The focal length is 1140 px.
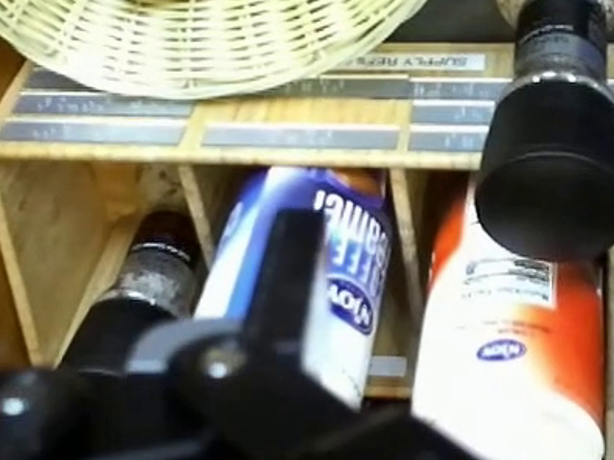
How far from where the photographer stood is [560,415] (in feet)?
1.437

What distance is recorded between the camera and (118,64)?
1.744 feet

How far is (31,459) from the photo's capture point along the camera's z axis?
0.104m

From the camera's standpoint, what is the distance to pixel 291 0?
511 millimetres

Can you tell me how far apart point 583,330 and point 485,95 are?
117mm

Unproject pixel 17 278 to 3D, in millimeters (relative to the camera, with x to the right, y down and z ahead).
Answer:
(-135, 22, 561)

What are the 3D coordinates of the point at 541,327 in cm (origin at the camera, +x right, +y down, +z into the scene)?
(9.3, 3.9, 45.0)

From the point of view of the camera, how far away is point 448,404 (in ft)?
1.465

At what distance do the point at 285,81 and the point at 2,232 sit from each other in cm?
15.0

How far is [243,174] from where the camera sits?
54.5 cm

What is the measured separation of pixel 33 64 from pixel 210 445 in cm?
48.0

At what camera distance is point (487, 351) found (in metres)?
0.445

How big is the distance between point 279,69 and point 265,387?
0.410 meters

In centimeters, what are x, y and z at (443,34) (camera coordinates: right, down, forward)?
(6.6, -9.4, 53.7)

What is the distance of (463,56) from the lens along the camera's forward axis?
527 mm

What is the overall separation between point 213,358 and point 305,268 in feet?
0.085

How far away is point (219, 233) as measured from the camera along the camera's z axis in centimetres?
54.3

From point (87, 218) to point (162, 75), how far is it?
0.370ft
